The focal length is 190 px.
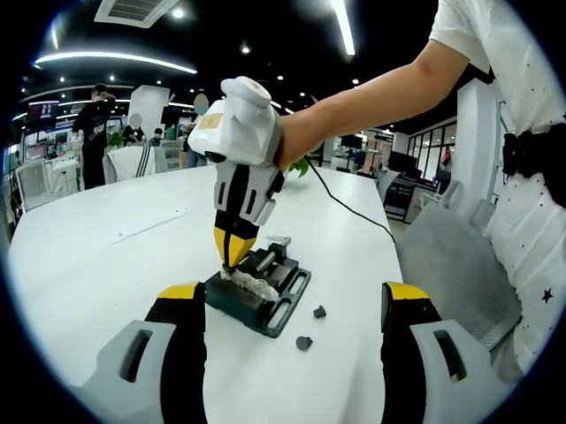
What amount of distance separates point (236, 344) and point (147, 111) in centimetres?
631.9

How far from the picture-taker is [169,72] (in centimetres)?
338.5

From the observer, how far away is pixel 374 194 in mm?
1078

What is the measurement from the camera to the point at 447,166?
213.1cm

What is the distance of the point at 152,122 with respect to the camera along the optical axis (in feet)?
13.505

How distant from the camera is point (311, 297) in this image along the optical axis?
10.56 inches

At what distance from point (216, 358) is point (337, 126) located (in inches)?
11.71

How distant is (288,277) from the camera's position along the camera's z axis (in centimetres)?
28.0

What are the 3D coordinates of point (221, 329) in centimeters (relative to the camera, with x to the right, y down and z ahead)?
(-8.5, 15.6, 18.6)

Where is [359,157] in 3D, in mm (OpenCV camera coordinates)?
(2020, -1378, 5058)

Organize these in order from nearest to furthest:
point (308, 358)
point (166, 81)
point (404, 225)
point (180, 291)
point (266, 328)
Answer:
point (180, 291) → point (308, 358) → point (266, 328) → point (404, 225) → point (166, 81)

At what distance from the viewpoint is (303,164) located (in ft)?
2.783

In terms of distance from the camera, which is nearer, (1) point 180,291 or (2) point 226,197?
(1) point 180,291

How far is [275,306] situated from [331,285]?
0.366 ft

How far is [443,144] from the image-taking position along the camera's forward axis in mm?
3466

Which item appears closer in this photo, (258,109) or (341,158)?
(258,109)

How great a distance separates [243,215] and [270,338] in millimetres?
156
